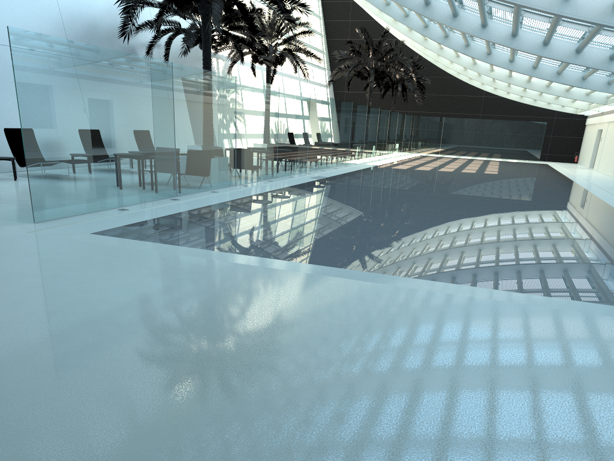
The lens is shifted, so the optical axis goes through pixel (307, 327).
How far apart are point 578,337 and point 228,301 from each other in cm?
319

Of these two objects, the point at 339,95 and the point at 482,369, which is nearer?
the point at 482,369

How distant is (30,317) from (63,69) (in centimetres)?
549

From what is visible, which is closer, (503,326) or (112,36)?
(503,326)

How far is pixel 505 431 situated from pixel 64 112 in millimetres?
8137

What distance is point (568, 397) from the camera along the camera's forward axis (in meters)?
3.52

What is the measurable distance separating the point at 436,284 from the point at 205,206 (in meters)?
6.15

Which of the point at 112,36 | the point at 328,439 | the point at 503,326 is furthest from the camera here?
the point at 112,36

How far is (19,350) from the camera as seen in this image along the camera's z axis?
3766 mm

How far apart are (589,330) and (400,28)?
2784 centimetres

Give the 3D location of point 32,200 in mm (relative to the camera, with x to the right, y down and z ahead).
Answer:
(-4134, -1918, 7861)

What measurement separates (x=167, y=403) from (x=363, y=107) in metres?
24.7

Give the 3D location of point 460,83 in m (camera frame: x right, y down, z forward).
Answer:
(11.33, -18.04, 38.67)

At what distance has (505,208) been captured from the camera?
1282 cm

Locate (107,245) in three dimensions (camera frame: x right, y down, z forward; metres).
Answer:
(-2.64, -1.09, 6.92)

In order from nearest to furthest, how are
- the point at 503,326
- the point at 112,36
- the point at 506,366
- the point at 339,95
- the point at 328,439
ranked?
the point at 328,439
the point at 506,366
the point at 503,326
the point at 112,36
the point at 339,95

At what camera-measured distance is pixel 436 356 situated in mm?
4051

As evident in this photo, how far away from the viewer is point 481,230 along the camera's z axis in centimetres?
975

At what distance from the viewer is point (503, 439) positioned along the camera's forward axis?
2.99 m

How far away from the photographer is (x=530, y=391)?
358 centimetres

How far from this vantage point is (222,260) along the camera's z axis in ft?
21.6

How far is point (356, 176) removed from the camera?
19.2m

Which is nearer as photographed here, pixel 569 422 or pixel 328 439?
pixel 328 439
